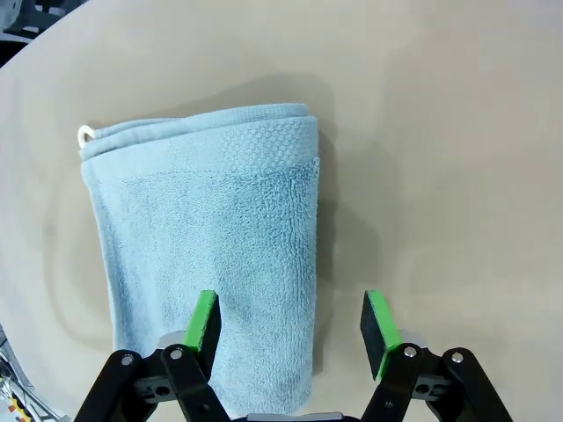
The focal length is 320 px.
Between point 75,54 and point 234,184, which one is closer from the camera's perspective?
point 234,184

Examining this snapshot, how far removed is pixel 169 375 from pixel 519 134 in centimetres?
17.6

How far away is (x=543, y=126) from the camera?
4.45 inches

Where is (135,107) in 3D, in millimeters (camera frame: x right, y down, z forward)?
(-97, -74, 186)

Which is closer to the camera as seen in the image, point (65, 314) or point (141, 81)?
point (141, 81)

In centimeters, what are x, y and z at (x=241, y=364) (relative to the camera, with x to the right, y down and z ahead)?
(-2.2, 7.8, 15.9)

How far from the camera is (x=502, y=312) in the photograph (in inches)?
5.59

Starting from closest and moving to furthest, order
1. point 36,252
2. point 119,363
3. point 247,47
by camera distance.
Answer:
point 119,363 → point 247,47 → point 36,252

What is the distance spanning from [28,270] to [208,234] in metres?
0.325

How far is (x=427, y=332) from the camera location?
16.0 centimetres

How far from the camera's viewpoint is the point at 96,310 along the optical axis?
26.1cm

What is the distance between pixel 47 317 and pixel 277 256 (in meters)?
0.371

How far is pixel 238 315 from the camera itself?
154mm

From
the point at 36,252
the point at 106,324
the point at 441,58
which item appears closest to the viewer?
the point at 441,58

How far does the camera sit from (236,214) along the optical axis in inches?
5.57

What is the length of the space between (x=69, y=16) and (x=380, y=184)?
0.935 ft

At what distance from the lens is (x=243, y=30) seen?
15.1 centimetres

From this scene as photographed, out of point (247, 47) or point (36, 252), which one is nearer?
point (247, 47)

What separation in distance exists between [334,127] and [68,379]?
495 millimetres

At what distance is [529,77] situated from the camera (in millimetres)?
109

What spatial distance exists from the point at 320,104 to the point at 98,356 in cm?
33.7

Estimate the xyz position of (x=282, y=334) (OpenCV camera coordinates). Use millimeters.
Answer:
(0, 55, 146)

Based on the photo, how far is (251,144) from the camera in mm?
131
